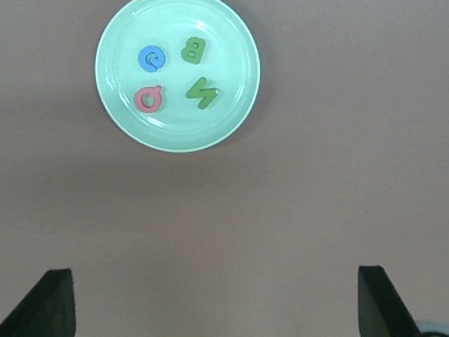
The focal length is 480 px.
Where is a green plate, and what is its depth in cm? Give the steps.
Pixel: (177, 57)
Edge pixels: (96, 70), (259, 70)
Size in the image = 259 - 96 = 163 px
Actual size ~ 19.6 cm
Depth = focal length * actual size / size in the image = 480 * 19.6 / 163 = 57.7 cm
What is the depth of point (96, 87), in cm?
60.6
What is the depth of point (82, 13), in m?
0.591
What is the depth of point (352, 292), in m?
0.647
